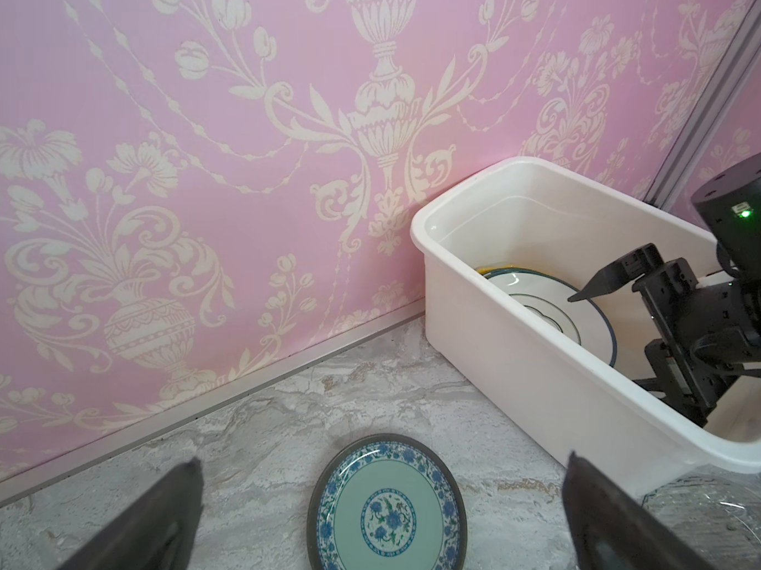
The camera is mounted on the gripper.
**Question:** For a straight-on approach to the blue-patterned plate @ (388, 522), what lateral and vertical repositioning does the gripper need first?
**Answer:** 0.9 centimetres to the right; 28.4 centimetres down

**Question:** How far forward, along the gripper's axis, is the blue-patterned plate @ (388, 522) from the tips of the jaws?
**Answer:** 15.9 centimetres

